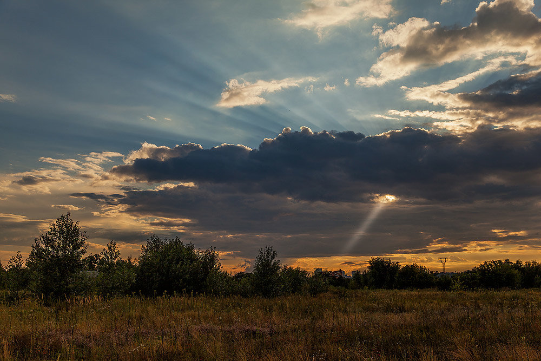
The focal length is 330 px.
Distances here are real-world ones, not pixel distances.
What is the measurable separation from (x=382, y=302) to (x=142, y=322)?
13198 millimetres

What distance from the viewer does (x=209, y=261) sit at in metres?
26.7

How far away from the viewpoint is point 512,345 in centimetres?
820

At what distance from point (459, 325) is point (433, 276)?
38.2 metres

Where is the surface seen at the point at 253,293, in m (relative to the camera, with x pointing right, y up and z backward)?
(-1.18, -7.76, -22.61)

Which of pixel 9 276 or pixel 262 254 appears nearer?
pixel 262 254

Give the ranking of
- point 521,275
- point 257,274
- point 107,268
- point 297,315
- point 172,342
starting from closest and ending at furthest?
1. point 172,342
2. point 297,315
3. point 257,274
4. point 107,268
5. point 521,275

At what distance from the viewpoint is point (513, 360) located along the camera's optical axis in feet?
23.3

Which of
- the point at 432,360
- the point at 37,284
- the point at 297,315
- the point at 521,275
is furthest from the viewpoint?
the point at 521,275

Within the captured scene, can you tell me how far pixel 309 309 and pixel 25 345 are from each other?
1065cm

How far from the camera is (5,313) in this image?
13.1 metres

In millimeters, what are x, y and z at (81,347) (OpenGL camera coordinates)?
(-5400, -4788, -9391)

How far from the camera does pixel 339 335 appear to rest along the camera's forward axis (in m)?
9.95

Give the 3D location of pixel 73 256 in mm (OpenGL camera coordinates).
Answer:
(-10319, -4003, -17203)

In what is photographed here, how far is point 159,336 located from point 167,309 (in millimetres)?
6102

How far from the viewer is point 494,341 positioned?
9.15 metres

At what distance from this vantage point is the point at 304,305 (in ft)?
54.3

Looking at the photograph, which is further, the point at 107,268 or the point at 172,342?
the point at 107,268

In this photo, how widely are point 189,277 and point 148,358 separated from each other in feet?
52.5

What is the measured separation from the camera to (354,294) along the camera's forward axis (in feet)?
85.2

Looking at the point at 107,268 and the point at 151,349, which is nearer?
the point at 151,349

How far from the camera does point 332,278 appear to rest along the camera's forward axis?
5156 centimetres

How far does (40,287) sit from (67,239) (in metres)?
2.57
